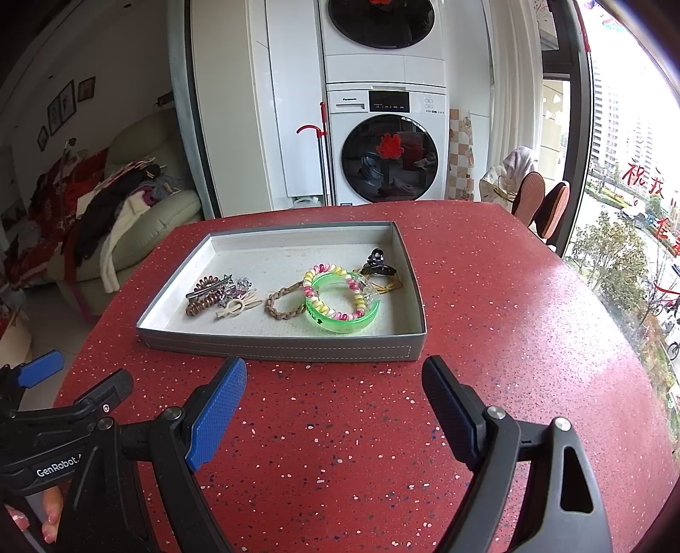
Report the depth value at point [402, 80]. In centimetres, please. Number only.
89.4
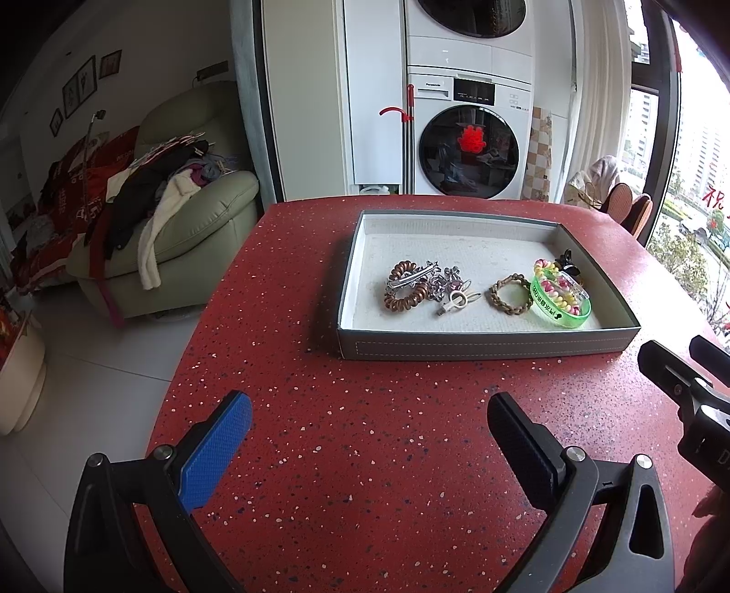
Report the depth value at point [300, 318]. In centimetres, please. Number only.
26.2
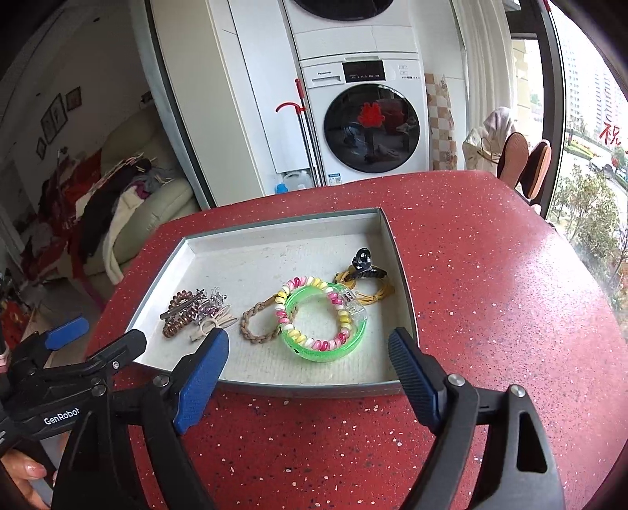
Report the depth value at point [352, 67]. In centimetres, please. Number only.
81.9
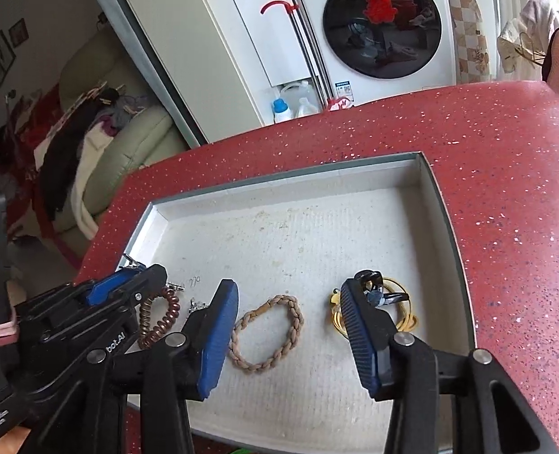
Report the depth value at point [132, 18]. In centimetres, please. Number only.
66.5
